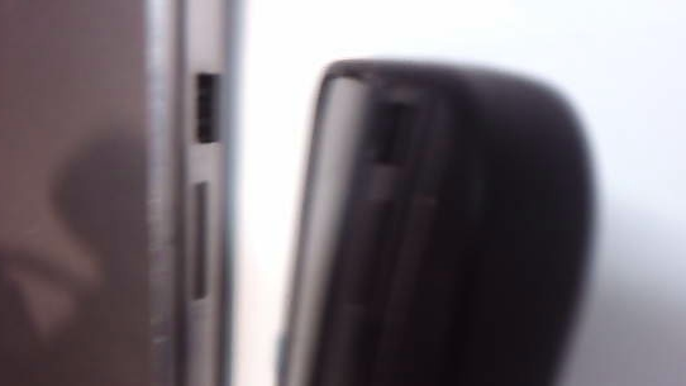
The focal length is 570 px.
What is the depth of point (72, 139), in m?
0.13
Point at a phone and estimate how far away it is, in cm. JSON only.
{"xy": [444, 217], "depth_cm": 9.2}
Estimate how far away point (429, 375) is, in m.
0.10
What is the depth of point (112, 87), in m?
0.12
